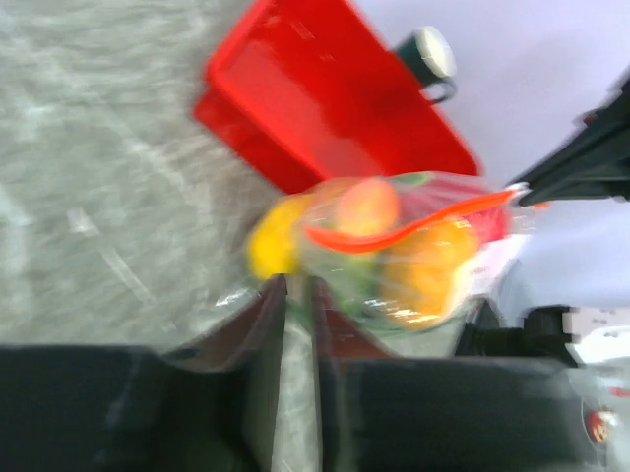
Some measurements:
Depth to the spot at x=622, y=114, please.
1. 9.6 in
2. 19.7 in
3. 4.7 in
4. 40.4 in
1. 9.6 in

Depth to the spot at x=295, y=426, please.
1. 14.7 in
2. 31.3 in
1. 14.7 in

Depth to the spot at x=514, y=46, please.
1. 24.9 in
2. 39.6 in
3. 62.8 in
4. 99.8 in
1. 24.9 in

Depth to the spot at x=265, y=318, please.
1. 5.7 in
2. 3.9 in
2. 3.9 in

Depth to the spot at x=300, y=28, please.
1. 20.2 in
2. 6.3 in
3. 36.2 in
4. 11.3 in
1. 20.2 in

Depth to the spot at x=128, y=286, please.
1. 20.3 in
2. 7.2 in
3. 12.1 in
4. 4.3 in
3. 12.1 in

